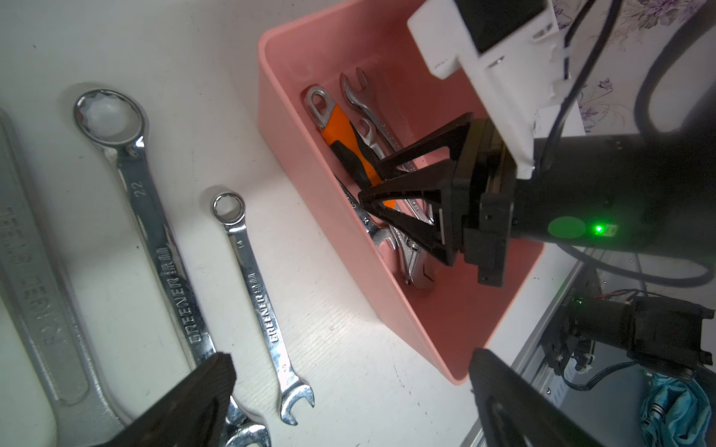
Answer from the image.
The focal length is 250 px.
To be level with the storage box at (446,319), the gripper must still advance 9.8 cm.
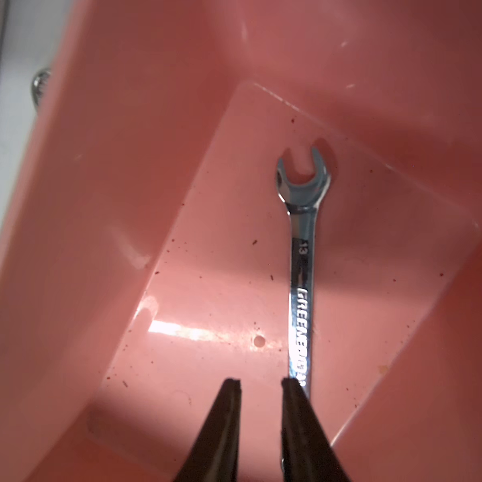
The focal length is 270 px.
To be level with the wrench at (303,196), the gripper must still advance 6.4 cm.
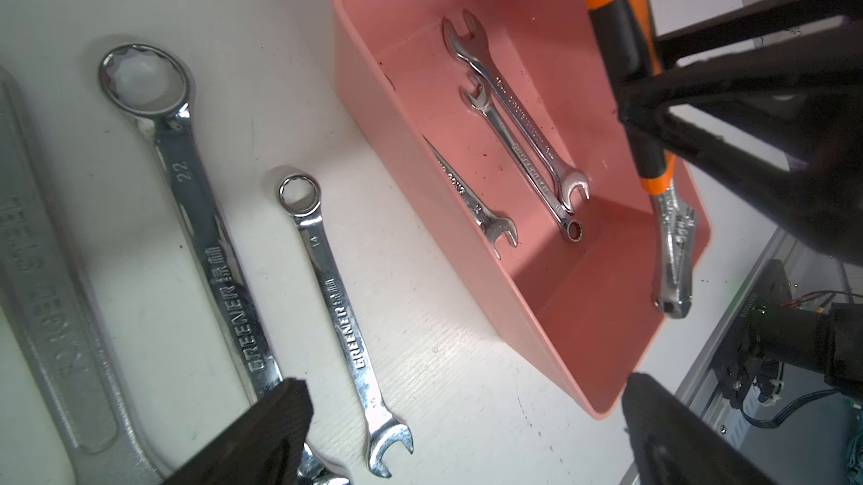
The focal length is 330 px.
To be level with the smaller wrench at (479,103), the gripper must still advance 18.3 cm.
